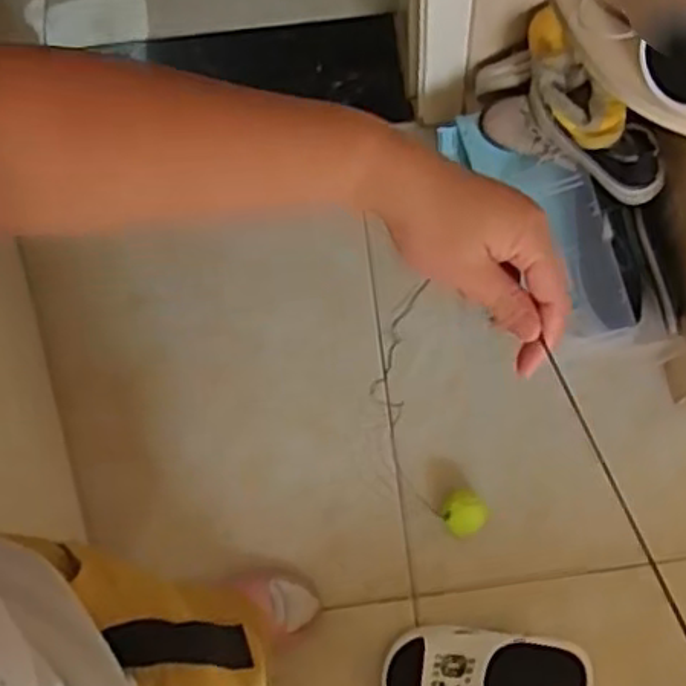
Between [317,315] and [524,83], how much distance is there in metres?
0.48

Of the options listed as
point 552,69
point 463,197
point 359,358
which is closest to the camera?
point 463,197

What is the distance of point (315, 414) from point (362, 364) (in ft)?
0.36

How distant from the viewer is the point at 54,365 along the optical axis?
4.944 feet

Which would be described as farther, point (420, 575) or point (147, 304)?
point (147, 304)

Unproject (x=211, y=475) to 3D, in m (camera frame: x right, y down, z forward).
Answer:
(-0.204, 0.207, 1.396)

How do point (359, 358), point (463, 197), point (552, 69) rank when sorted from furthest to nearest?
1. point (359, 358)
2. point (552, 69)
3. point (463, 197)

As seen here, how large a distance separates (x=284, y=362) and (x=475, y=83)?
0.55 meters

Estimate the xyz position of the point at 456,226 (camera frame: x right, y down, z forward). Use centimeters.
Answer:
(5.2, -5.4, 39.9)

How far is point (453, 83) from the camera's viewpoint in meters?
1.42

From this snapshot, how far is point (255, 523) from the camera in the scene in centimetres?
135.4

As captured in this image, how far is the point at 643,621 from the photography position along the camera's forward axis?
4.179 ft

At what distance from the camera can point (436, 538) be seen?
1267 millimetres

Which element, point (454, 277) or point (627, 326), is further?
point (627, 326)

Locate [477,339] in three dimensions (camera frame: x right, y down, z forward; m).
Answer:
(0.227, -0.006, 1.457)

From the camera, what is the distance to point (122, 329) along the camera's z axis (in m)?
1.45

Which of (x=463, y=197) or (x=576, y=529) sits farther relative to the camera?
(x=576, y=529)

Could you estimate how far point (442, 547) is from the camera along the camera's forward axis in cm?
126.8

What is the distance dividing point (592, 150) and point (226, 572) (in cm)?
82.6

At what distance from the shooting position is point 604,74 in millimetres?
775

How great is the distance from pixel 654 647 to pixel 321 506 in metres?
0.53

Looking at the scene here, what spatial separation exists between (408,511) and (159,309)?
0.52 meters

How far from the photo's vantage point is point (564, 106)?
1.18m
